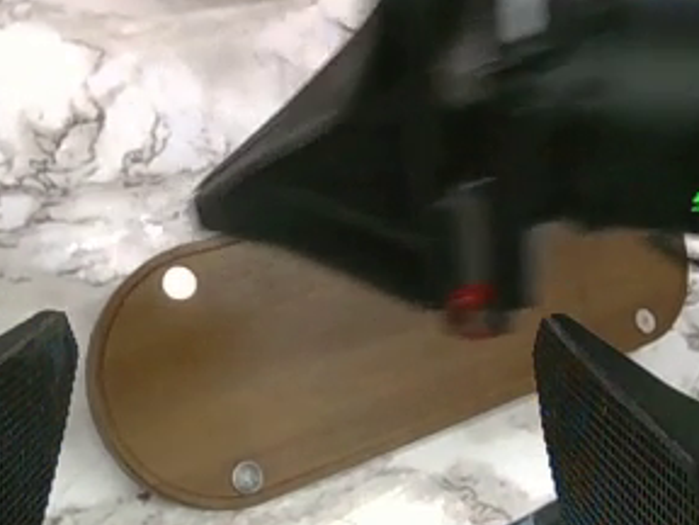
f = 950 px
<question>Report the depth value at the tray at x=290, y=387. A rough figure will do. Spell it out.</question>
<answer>fifteen inches</answer>
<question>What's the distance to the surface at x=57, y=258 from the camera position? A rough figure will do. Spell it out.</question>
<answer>fourteen inches</answer>
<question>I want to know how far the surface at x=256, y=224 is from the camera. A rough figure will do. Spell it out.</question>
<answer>ten inches</answer>
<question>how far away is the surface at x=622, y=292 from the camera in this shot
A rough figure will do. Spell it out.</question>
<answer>eighteen inches</answer>
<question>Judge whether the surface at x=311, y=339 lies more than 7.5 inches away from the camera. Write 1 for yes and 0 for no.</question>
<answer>1</answer>
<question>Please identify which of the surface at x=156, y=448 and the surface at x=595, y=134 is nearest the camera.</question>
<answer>the surface at x=595, y=134</answer>
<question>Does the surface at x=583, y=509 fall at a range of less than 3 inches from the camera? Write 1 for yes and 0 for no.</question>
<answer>0</answer>
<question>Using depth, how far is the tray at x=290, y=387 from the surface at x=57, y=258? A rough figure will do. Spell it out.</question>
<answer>four inches</answer>
